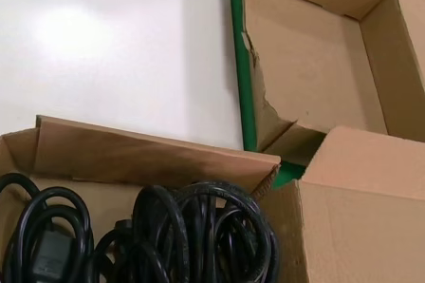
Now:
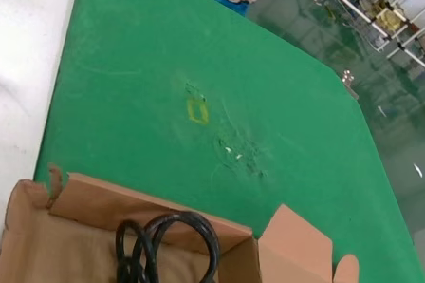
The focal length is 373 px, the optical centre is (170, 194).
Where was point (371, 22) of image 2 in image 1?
out of view
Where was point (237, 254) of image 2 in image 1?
[378, 9]
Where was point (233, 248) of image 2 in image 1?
[374, 7]
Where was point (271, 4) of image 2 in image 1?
out of view
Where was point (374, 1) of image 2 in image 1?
out of view
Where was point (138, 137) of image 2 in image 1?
out of view
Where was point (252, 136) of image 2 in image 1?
out of view
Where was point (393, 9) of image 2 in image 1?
out of view
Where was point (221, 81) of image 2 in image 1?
out of view
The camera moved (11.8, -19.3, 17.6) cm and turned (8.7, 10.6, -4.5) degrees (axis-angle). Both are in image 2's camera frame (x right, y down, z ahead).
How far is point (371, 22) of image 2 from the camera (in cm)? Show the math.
Match in image 1: out of view, so can't triangulate
Depth by eye ≈ 390.8 cm
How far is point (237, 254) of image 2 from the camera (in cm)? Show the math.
Match in image 1: (378, 9)
Lens distortion: small
Without the rotation = (378, 9) rotated by (-8.7, -10.6, 4.5) degrees = (296, 98)
Disparity in y = 98 - 254 = -156 px
Pixels from centre = 98 - 194 = -96 px
Depth = (focal length × move down - pixels from centre × move ahead) / disparity = (373 × (-19.3) - (-96) × 17.6) / (-156) = (-7198.9 - (-1689.6)) / (-156) = -5509.3 / (-156) = 35.3 cm
